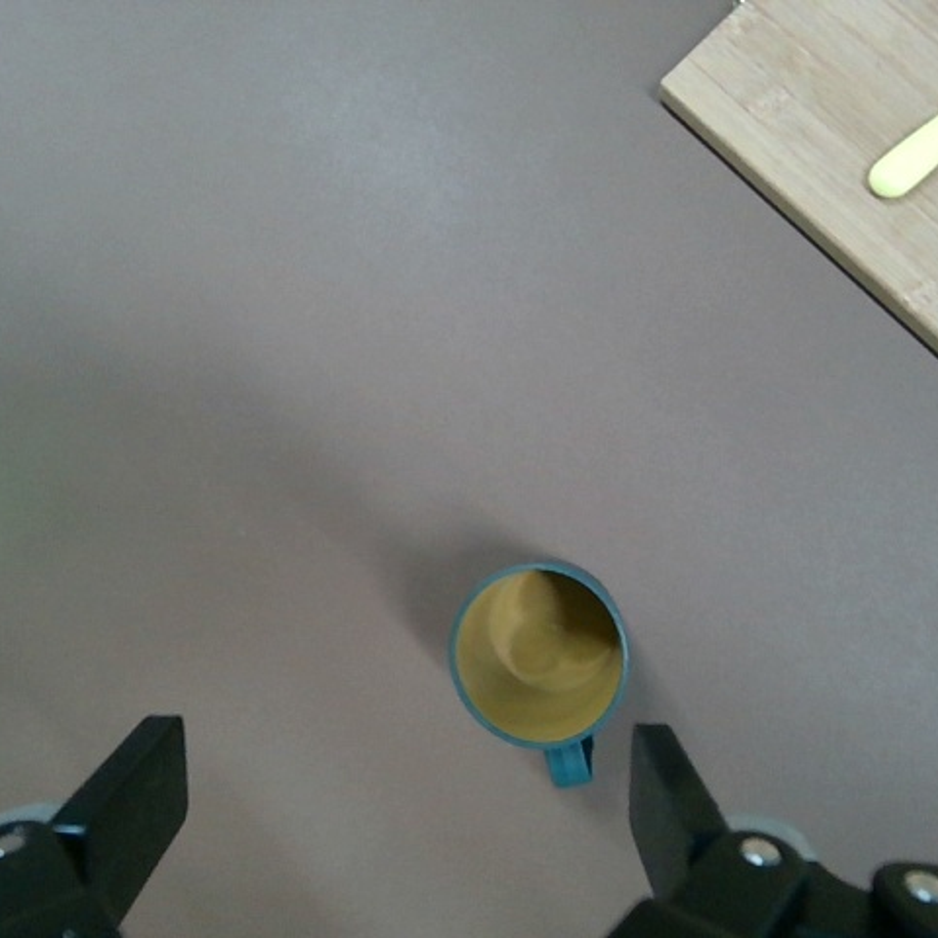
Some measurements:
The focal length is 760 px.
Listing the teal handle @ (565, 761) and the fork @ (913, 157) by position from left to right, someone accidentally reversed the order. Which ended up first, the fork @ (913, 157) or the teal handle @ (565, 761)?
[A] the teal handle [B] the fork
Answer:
B
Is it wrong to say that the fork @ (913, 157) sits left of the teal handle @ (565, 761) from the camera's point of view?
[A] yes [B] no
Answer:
A
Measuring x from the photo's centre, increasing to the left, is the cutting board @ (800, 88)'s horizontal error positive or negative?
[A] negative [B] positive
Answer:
A
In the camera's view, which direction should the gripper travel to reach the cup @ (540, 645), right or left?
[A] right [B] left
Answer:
A
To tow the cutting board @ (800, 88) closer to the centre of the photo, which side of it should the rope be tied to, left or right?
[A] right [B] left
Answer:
B
